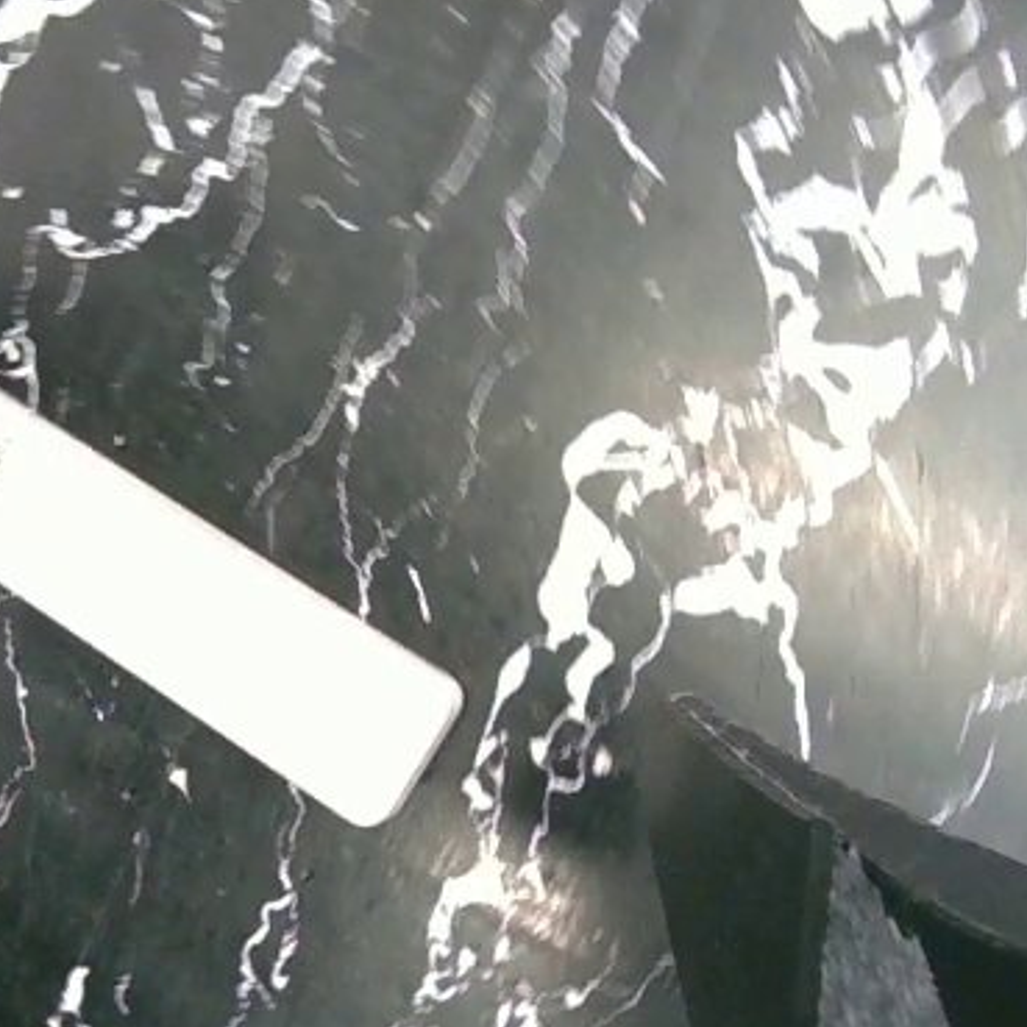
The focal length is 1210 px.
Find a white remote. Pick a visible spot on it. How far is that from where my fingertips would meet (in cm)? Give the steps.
Where the fingertips would meet: at (297, 720), depth: about 14.9 cm
White remote: at (257, 655), depth: about 26.1 cm
Forward = object depth - fingertip depth = 26.1 - 14.9 = 11.2 cm
Right of the fingertips: about -1.5 cm
Down from the fingertips: about -0.1 cm
Distance = sqrt(forward^2 + right^2 + down^2) = sqrt(11.2^2 + (-1.5)^2 + (-0.1)^2) = 11.3 cm
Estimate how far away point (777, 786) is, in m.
0.11
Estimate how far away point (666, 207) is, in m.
0.26
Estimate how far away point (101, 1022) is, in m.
0.29
